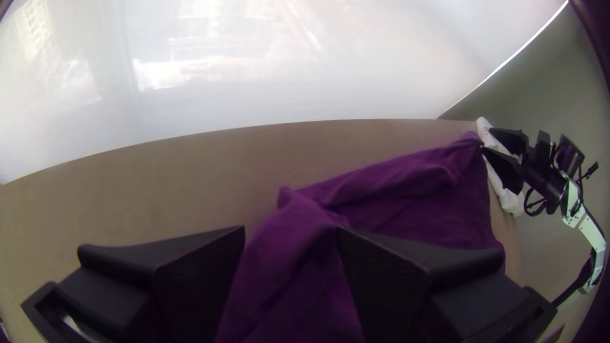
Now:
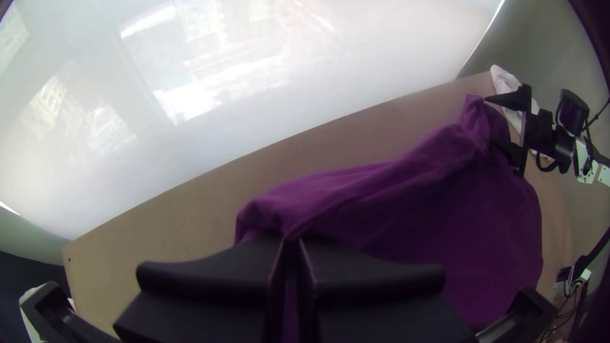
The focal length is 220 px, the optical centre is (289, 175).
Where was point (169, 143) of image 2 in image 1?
[131, 109]
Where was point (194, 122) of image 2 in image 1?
[163, 92]
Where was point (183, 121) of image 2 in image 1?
[152, 87]
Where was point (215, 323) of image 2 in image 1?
on the gripper
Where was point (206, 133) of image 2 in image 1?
[172, 108]
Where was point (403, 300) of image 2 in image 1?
on the gripper
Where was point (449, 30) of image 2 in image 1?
[447, 71]
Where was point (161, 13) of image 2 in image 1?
out of view
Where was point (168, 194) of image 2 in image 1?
[110, 163]
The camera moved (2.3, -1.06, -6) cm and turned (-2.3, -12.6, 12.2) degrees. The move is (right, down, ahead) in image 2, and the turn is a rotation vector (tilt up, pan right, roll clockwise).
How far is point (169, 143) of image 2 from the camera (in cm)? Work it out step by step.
In image 1: (131, 109)
Lens distortion: too large to triangulate
Depth: about 49.1 cm
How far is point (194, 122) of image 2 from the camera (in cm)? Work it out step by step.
In image 1: (163, 92)
Lens distortion: too large to triangulate
Depth: about 48.2 cm
